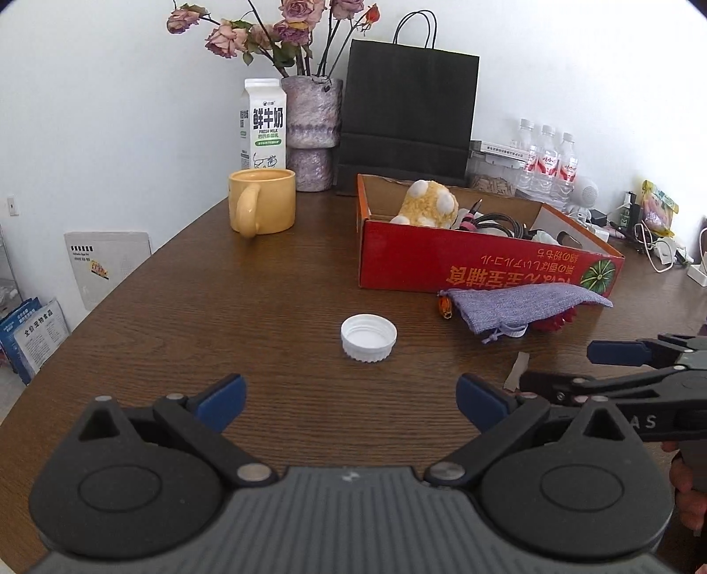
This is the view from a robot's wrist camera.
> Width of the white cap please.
~4.1 cm
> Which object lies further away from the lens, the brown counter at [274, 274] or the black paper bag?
The black paper bag
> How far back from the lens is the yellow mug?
~40.9 cm
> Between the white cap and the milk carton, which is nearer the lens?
The white cap
